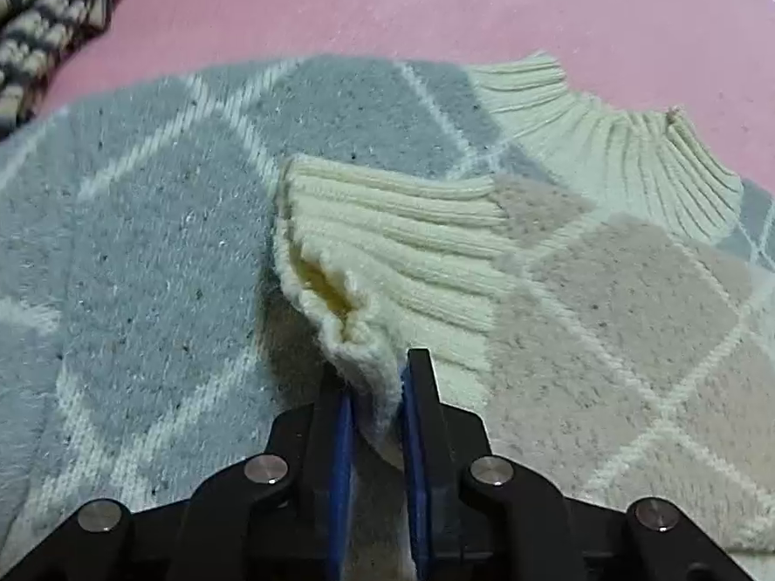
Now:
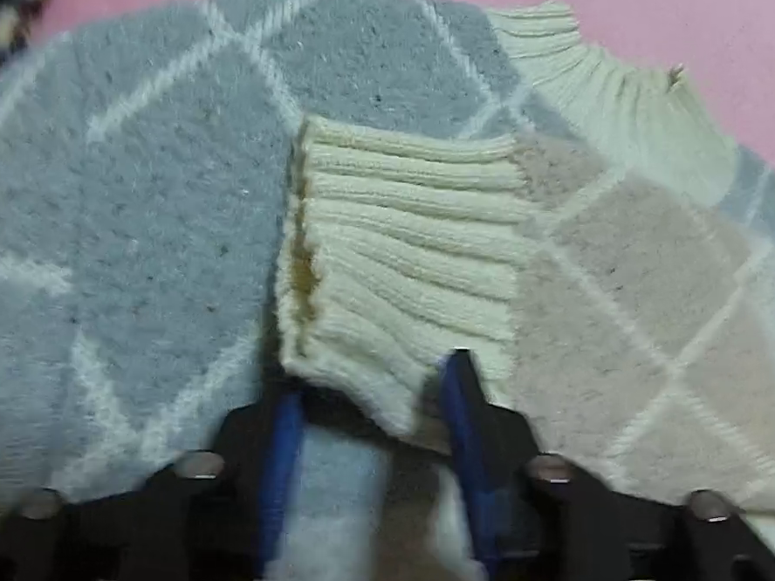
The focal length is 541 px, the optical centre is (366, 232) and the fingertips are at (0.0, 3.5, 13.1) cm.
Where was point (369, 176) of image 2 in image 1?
[352, 204]
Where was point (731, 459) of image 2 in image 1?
[727, 496]
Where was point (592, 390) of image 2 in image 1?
[571, 423]
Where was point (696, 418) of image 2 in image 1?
[689, 455]
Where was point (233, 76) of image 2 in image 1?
[212, 140]
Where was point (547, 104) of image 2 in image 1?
[528, 155]
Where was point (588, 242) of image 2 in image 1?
[568, 279]
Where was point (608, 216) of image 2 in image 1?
[591, 255]
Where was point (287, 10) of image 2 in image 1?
[266, 80]
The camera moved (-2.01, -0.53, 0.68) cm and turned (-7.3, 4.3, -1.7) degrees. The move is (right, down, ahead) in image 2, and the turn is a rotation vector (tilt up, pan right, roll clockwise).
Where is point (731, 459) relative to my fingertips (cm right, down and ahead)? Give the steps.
In image 1: (727, 496)
Lens distortion: too large to triangulate
Depth: about 14.4 cm
Right of the camera: about 12.7 cm
Down from the camera: about 7.9 cm
From the fingertips = (right, down, depth) - fingertips = (12.7, 7.9, 14.4) - (0.0, 3.5, 13.1) = (12.7, 4.4, 1.3) cm
Between the fingers? no
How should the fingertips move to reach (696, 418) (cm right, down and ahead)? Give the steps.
In image 1: (689, 455)
Lens distortion: too large to triangulate
Depth: about 14.8 cm
Right of the camera: about 11.0 cm
Down from the camera: about 6.2 cm
From the fingertips = (right, down, depth) - fingertips = (11.0, 6.2, 14.8) - (0.0, 3.5, 13.1) = (11.0, 2.7, 1.7) cm
Between the fingers? no
